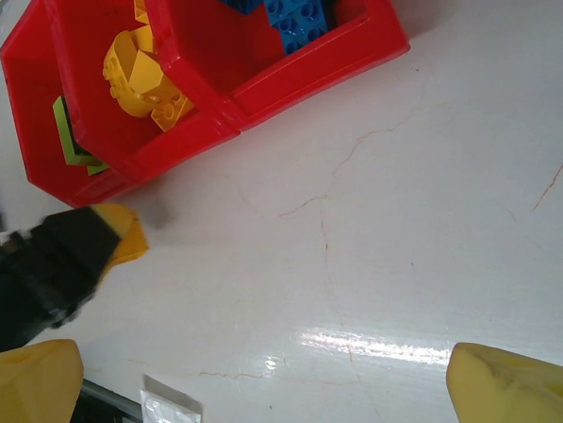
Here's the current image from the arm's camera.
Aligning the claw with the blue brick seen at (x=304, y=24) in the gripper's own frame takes 24 mm right and 82 mm up.
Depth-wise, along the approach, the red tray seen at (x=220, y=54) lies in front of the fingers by 202 mm.
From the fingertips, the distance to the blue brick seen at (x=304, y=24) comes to 210 mm.
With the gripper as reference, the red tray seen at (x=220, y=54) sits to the left.
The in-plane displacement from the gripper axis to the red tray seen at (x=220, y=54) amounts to 30 mm left and 64 mm up.
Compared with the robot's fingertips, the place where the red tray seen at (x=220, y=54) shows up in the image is higher.
